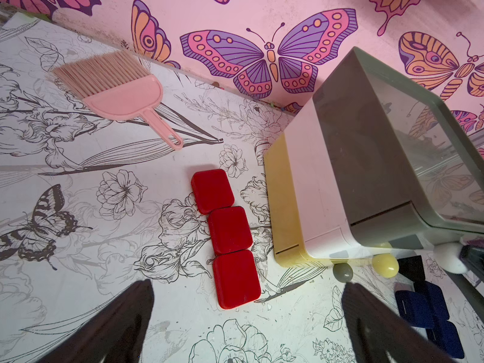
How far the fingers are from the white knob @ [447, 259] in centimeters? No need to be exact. The straight-line distance between the gripper tips and the white knob @ [447, 259] is 23 cm.
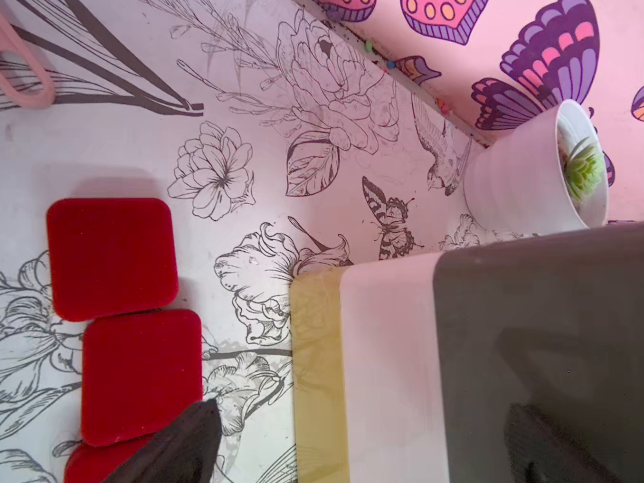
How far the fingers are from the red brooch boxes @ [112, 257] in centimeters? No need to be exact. The straight-line distance between the gripper tips and the red brooch boxes is 16 cm.
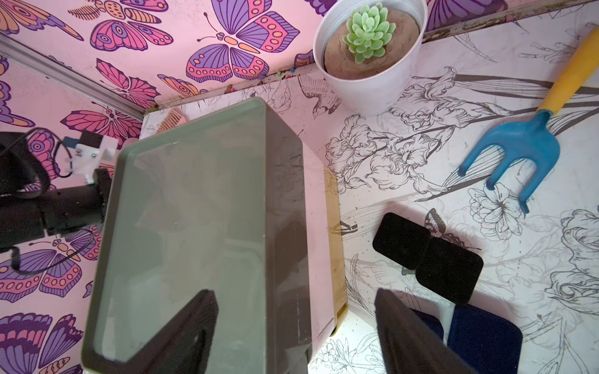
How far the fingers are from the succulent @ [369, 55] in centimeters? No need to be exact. The straight-line distance between the gripper tips and the succulent @ [369, 55] is 26 cm.
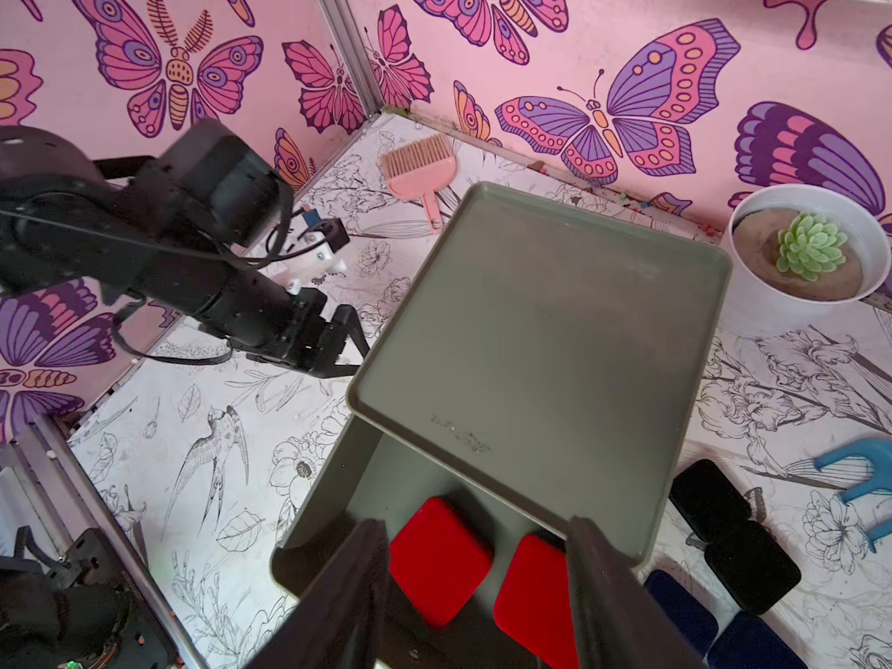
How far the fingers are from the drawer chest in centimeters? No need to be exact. The straight-line distance between the gripper tips and the drawer chest is 18 cm.
